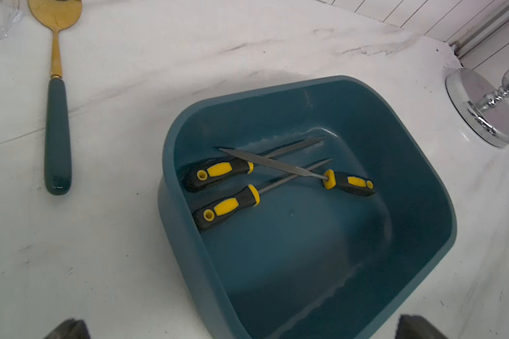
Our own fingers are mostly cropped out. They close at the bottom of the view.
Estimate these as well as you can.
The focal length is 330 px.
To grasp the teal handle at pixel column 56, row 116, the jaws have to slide left.
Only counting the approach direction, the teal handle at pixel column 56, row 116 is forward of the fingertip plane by 0.149 meters.
